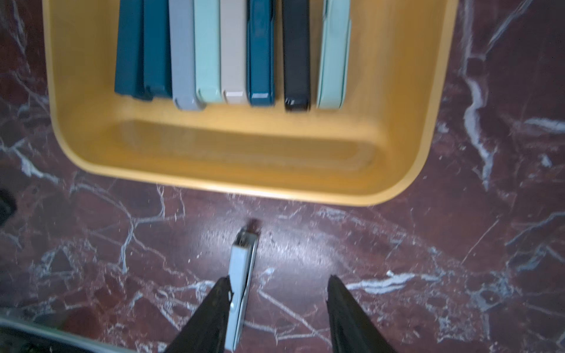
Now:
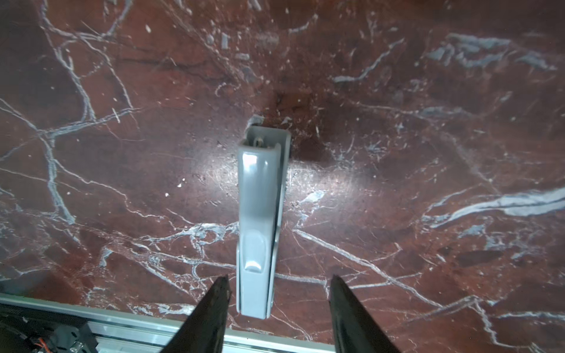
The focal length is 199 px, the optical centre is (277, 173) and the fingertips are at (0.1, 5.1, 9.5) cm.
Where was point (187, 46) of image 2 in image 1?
[217, 194]
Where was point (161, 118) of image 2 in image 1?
[197, 221]
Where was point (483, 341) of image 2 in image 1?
out of view
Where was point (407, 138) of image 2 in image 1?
[312, 246]
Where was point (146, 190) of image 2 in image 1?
[178, 256]
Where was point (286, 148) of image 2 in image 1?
[254, 245]
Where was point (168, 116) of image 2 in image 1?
[201, 221]
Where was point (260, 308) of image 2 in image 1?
[231, 342]
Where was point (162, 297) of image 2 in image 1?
[164, 336]
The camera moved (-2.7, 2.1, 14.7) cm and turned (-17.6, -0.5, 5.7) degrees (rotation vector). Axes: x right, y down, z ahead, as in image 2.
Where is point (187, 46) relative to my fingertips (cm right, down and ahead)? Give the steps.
Same point in image 1: (217, 194)
Lens distortion: small, but non-square pixels can throw off triangulation
Estimated depth ≈ 11.3 cm
Right of the camera ≈ -5.1 cm
Down from the camera ≈ -6.7 cm
From the fingertips = (right, down, depth) − fingertips = (-5.1, -6.7, 11.3) − (0.1, 5.1, 9.5) = (-5.2, -11.8, 1.8) cm
Between the fingers? no
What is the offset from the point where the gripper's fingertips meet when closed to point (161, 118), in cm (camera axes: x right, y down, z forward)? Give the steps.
Same point in image 1: (197, 221)
Lens distortion: small, but non-square pixels can throw off triangulation
Estimated depth ≈ 13.2 cm
Right of the camera ≈ -7.7 cm
Down from the camera ≈ -3.4 cm
From the fingertips = (right, down, depth) − fingertips = (-7.7, -3.4, 13.2) − (0.1, 5.1, 9.5) = (-7.8, -8.5, 3.7) cm
Between the fingers? no
